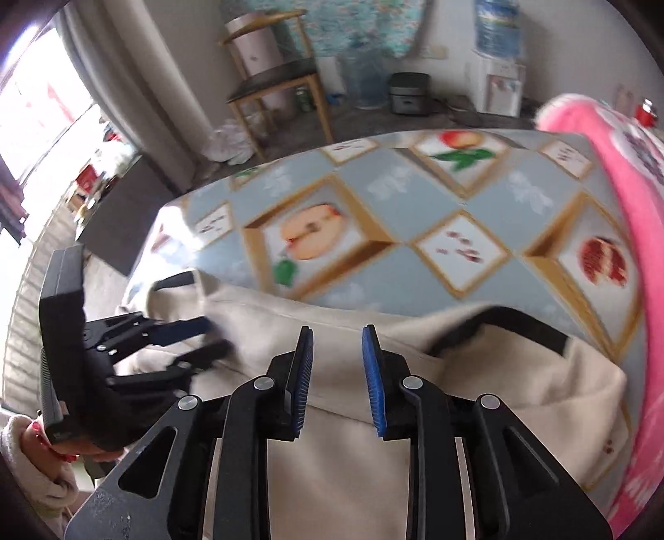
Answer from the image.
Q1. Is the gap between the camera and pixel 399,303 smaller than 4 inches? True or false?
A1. False

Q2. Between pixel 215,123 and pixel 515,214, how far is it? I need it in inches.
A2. Around 60.3 inches

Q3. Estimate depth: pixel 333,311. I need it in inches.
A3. Around 7.0 inches

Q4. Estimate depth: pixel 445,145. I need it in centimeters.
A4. Around 25.1 centimeters

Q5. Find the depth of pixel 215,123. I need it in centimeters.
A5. Around 115.4 centimeters

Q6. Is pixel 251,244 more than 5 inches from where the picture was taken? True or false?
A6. True

